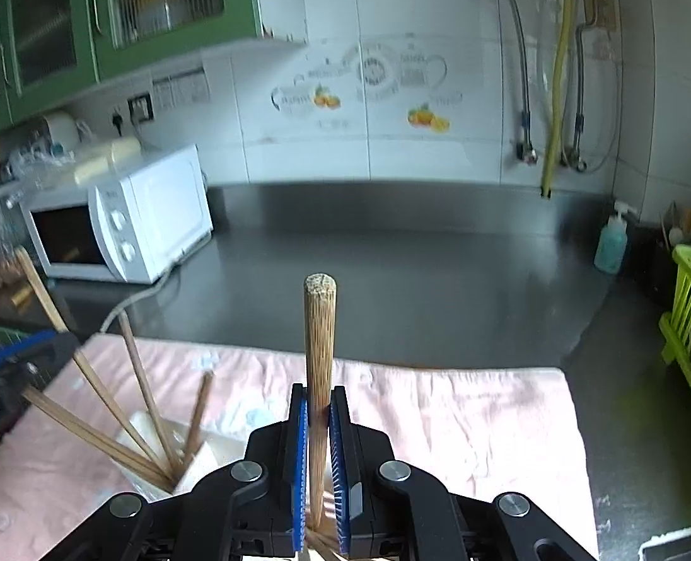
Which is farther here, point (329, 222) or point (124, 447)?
point (329, 222)

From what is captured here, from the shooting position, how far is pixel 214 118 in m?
0.932

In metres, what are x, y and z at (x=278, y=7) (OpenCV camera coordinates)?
(-0.114, -0.519, 0.597)

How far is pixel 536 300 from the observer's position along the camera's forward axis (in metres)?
0.668

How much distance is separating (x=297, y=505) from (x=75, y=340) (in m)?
0.203

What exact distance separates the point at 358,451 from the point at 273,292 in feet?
2.164

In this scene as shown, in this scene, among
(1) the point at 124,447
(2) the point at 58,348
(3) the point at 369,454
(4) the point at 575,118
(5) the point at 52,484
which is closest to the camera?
(3) the point at 369,454

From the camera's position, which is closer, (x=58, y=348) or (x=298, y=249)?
(x=58, y=348)

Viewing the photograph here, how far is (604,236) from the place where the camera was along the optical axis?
0.733 m

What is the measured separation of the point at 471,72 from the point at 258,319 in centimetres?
71.8

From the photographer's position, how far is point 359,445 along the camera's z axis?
0.303 feet

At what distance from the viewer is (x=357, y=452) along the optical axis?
0.089 m

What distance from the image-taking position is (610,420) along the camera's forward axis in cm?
41.4

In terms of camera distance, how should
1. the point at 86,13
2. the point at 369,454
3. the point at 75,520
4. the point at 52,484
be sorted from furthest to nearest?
1. the point at 86,13
2. the point at 52,484
3. the point at 75,520
4. the point at 369,454

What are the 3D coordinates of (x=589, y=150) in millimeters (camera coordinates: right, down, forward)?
(607, -323, 783)

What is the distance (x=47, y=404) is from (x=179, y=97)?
95.1 cm

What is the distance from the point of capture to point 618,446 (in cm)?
37.7

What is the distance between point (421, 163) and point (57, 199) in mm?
887

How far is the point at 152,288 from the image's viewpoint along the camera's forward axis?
0.777 m

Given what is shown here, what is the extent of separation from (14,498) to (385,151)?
1006 mm

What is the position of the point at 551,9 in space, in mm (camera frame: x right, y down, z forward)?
(491, -629, 640)

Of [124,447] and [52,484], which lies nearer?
[124,447]

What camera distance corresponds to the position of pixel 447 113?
0.839 metres
